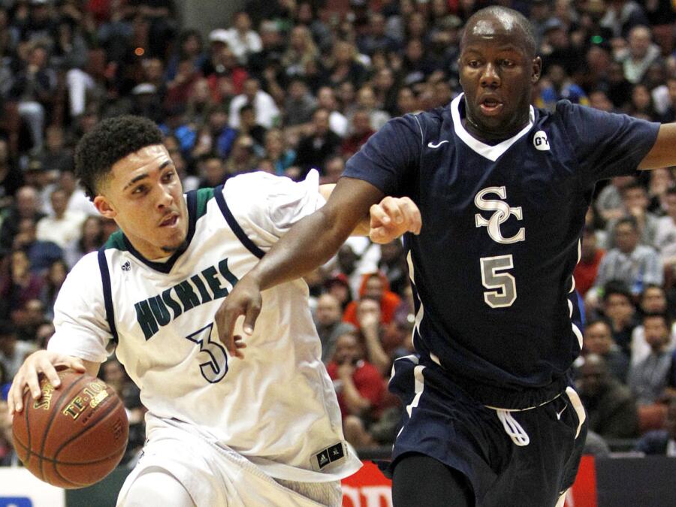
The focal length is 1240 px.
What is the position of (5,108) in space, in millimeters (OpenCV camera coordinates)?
(-4335, -1891, 16154)

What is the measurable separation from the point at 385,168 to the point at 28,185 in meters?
11.5

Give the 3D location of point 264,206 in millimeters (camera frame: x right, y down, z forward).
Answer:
(-272, -171, 4552)

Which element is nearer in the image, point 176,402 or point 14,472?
point 176,402

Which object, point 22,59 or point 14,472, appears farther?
point 22,59

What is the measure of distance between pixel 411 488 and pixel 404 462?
0.39 feet

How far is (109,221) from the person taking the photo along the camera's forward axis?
12.9 meters

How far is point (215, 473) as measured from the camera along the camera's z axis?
4.40 m

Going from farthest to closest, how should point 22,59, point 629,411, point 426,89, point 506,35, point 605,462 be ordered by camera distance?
point 22,59
point 426,89
point 629,411
point 605,462
point 506,35

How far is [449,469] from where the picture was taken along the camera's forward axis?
3944mm

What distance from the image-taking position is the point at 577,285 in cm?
1073

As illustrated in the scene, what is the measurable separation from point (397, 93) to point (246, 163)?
6.35ft

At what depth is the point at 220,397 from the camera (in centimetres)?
452

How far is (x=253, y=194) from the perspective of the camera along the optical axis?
4.59 m

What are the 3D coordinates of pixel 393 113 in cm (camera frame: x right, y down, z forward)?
(63, -157, 1383)

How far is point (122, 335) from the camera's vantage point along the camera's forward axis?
4.62 m

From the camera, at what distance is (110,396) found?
444 cm

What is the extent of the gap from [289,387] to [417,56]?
35.2ft

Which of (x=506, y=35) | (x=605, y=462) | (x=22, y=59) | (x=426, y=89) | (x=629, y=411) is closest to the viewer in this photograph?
(x=506, y=35)

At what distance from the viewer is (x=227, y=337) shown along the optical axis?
12.2 ft

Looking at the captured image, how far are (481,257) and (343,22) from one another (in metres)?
12.5

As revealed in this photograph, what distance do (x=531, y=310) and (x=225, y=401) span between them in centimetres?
117

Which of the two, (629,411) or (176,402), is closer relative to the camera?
(176,402)
